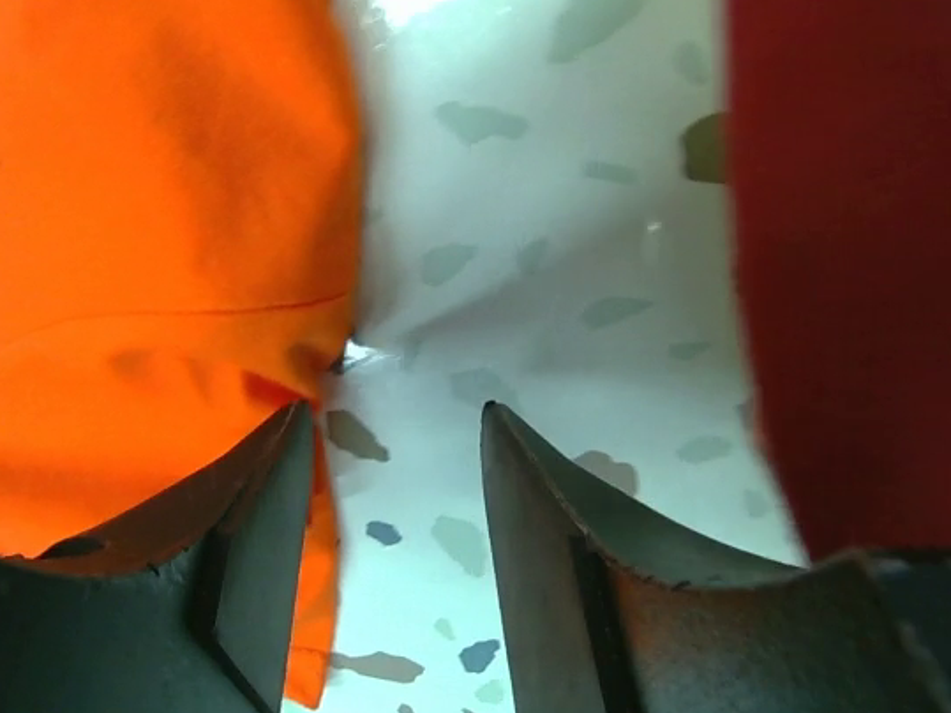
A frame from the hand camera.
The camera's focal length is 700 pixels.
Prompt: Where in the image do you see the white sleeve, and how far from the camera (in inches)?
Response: not in frame

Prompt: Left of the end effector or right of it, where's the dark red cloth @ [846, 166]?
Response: right

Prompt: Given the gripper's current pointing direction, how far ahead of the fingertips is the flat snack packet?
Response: not in the image

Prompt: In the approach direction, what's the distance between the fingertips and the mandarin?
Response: not in this picture

